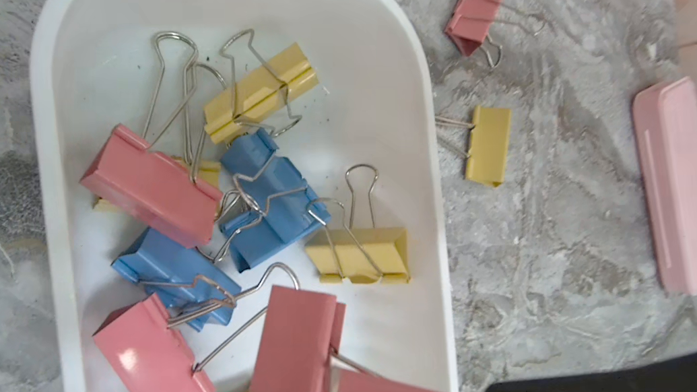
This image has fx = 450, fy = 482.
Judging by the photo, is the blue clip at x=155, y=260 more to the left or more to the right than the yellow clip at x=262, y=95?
left
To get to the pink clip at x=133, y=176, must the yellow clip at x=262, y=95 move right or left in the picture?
left
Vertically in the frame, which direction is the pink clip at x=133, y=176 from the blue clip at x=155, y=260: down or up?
up
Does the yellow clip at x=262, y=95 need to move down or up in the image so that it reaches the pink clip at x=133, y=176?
down
